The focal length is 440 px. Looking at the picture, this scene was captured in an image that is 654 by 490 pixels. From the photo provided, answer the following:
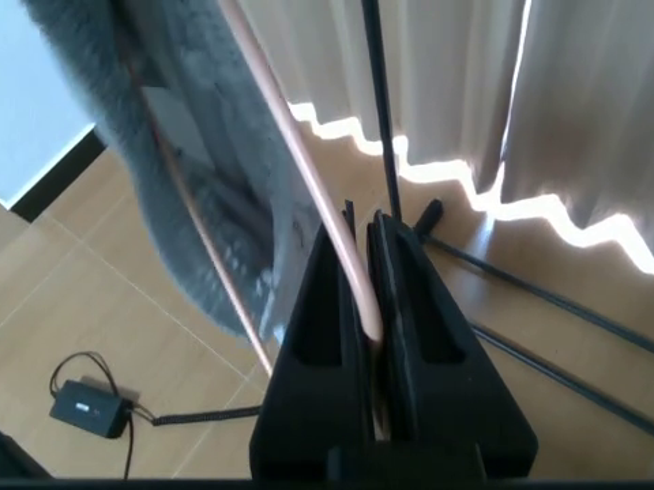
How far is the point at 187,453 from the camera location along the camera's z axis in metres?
1.089

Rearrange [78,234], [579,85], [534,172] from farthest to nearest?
[78,234] > [534,172] > [579,85]

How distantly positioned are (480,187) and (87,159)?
56.99 inches

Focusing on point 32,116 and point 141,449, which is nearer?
point 141,449

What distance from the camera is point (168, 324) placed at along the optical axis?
1269mm

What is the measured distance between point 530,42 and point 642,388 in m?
0.743

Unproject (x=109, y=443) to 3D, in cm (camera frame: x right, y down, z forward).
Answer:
(-56.4, 51.5, 115.2)

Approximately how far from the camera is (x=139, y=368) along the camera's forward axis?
1.230 m

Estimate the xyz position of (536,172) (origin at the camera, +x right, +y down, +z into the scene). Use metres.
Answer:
(0.512, -0.178, 1.079)

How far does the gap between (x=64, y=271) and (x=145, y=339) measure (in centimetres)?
43.6

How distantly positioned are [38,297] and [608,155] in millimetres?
1650

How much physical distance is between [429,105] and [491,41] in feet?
0.766

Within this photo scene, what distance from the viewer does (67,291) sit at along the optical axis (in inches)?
55.89

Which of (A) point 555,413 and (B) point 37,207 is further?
(B) point 37,207

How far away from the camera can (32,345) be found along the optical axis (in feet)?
4.472

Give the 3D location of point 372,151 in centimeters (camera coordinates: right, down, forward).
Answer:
(14.1, -28.6, 136.3)

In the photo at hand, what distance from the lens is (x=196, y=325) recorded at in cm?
124.9

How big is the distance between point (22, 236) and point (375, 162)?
127.2 centimetres

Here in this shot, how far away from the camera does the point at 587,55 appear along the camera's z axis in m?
0.766

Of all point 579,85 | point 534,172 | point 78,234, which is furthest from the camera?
point 78,234

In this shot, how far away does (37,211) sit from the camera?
165.7 centimetres

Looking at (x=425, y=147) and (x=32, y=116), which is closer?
(x=425, y=147)

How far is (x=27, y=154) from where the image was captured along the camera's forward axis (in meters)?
1.690
